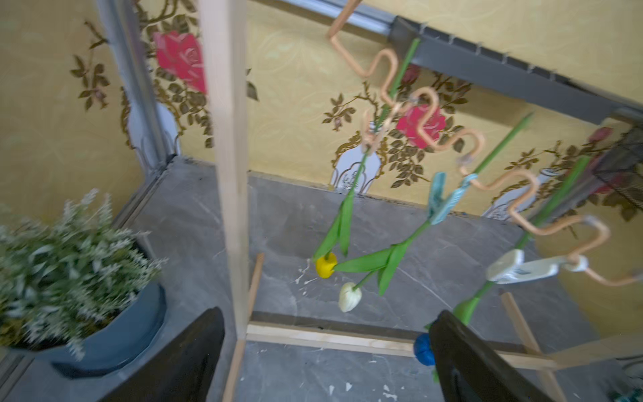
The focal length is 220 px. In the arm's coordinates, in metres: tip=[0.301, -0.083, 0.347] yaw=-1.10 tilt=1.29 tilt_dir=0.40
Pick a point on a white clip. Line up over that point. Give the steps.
White clip: at (522, 267)
Going straight down, the gripper lands: below the picture
Error right in the picture ~ 0.203 m
Error up in the picture ~ 0.074 m
Picture right, in the arm's axes = (cos(yaw), sin(yaw)) = (cos(-1.10), sin(-1.10)) = (0.454, -0.891)
Picture up, in the arm's axes = (-sin(yaw), cos(yaw)) = (0.891, 0.454)
Move = error right * picture right + error up * picture up = 0.203 * (0.454, -0.891) + 0.074 * (0.891, 0.454) = (0.158, -0.147) m
New position = tip + move = (0.301, -0.083) + (0.158, -0.147) = (0.459, -0.230) m
Length of the move = sqrt(0.158**2 + (-0.147)**2) = 0.216 m
Lined up to begin with (within 0.02 m)? 0.216 >= 0.02, so no
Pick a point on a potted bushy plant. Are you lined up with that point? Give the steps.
Potted bushy plant: at (69, 251)
Going straight down, the gripper lands: below the picture
Error right in the picture ~ -0.233 m
Error up in the picture ~ 0.097 m
Picture right, in the arm's axes = (cos(yaw), sin(yaw)) = (cos(-1.10), sin(-1.10)) = (0.454, -0.891)
Picture up, in the arm's axes = (-sin(yaw), cos(yaw)) = (0.891, 0.454)
Move = error right * picture right + error up * picture up = -0.233 * (0.454, -0.891) + 0.097 * (0.891, 0.454) = (-0.019, 0.252) m
New position = tip + move = (0.301, -0.083) + (-0.019, 0.252) = (0.282, 0.169) m
Length of the move = sqrt((-0.019)**2 + 0.252**2) = 0.253 m
Lined up (within 0.02 m)? 0.253 >= 0.02, so no
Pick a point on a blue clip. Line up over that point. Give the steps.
Blue clip: at (442, 201)
Going straight down, the gripper lands: below the picture
Error right in the picture ~ 0.139 m
Error up in the picture ~ 0.135 m
Picture right, in the arm's axes = (cos(yaw), sin(yaw)) = (cos(-1.10), sin(-1.10)) = (0.454, -0.891)
Picture up, in the arm's axes = (-sin(yaw), cos(yaw)) = (0.891, 0.454)
Move = error right * picture right + error up * picture up = 0.139 * (0.454, -0.891) + 0.135 * (0.891, 0.454) = (0.183, -0.063) m
New position = tip + move = (0.301, -0.083) + (0.183, -0.063) = (0.484, -0.146) m
Length of the move = sqrt(0.183**2 + (-0.063)**2) = 0.194 m
Lined up to begin with (within 0.02 m)? 0.194 >= 0.02, so no
